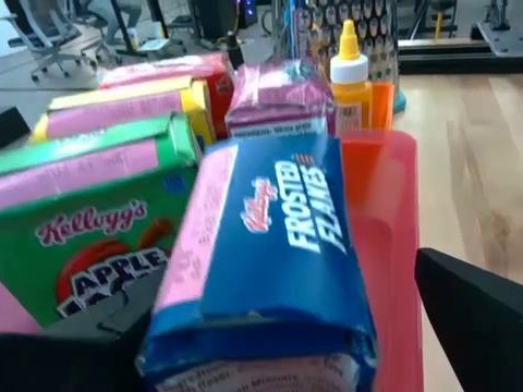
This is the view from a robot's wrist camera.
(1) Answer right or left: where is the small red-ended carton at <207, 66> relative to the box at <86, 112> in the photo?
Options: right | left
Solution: right
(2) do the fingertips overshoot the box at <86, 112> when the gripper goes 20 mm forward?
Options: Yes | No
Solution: No
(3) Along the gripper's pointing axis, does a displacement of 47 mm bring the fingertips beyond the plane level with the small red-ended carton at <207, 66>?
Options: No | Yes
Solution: No
